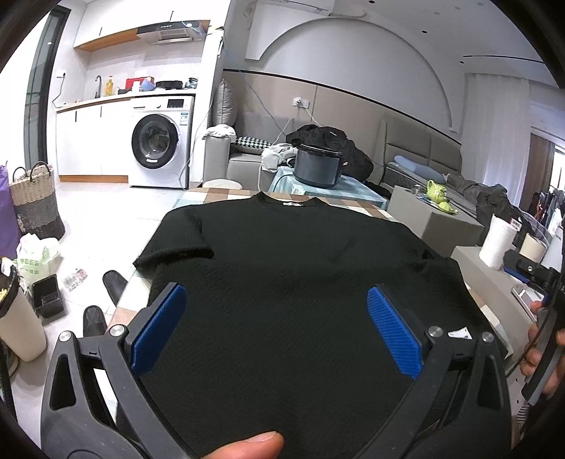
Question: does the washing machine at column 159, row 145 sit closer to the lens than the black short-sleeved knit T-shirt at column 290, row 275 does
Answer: No

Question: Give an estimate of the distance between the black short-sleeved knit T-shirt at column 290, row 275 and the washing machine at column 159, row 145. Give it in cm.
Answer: 238.3

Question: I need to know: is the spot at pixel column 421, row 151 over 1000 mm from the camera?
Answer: Yes

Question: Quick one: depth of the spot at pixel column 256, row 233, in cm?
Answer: 52.6

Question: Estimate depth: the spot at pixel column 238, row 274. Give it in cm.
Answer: 37.8

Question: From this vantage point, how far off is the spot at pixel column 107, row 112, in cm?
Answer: 182.1

